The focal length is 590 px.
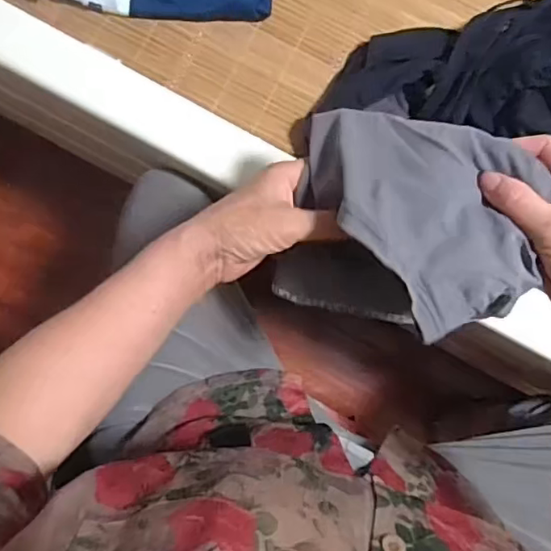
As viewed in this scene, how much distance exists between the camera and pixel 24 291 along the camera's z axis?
1063mm

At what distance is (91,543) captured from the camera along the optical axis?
0.913 ft

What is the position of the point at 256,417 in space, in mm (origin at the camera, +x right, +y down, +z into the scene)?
(-16, 125, 526)

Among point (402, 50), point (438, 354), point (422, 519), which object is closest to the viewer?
point (422, 519)

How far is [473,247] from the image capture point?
1.194 feet

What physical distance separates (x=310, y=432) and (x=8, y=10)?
49.0 cm

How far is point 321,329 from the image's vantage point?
3.364ft

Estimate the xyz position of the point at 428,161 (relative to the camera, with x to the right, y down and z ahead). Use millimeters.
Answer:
(102, -76, 385)

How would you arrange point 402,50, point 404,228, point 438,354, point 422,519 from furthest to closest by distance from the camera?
point 438,354, point 402,50, point 404,228, point 422,519

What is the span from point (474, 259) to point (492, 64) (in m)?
0.307

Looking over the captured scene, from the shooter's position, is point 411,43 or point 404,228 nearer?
point 404,228

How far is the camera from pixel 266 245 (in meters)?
0.408

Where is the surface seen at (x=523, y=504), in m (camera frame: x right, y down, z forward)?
(0.230, 0.212, 0.549)

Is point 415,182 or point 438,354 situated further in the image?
point 438,354

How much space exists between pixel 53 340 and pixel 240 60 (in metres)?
0.400

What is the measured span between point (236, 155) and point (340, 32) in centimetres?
21.1

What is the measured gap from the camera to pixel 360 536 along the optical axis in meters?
0.312

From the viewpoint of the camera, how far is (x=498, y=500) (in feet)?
1.842

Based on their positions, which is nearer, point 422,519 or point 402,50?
point 422,519

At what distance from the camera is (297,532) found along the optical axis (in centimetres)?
30.1

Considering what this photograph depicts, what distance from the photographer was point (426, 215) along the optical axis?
14.59 inches

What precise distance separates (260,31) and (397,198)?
0.367 meters

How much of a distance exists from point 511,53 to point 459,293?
0.338m
